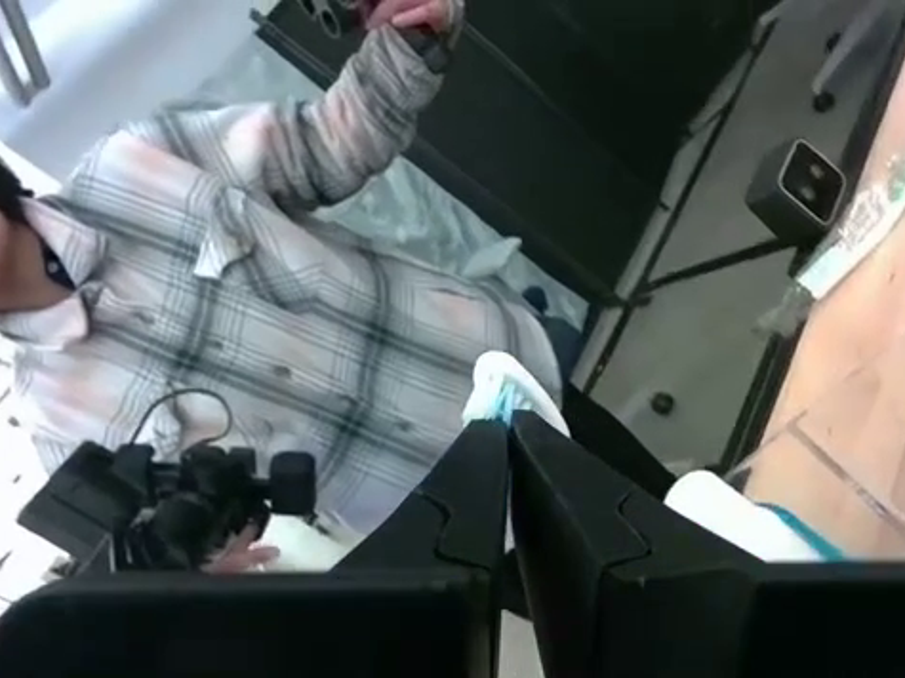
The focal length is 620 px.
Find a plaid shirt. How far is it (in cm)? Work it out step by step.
Pixel: (239, 301)
Edges: (175, 112), (343, 523)
Size in pixels = sqrt((343 - 175)**2 + (523 - 112)**2) = 444 px
Physical size ~ 49.7 cm
Distance from the camera = focal length * physical size / size in pixels = 620 * 49.7 / 444 = 69.4 cm
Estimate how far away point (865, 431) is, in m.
0.273
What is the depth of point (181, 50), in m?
2.702
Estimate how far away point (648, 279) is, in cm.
252.0
